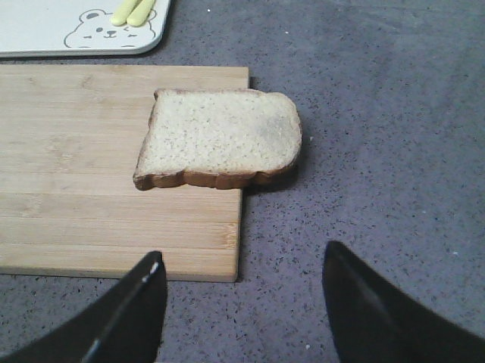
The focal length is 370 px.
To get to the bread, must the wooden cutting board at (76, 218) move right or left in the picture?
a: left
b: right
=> b: right
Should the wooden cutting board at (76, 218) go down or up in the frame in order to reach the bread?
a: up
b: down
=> a: up
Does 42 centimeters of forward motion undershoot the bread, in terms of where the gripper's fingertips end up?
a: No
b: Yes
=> a: No
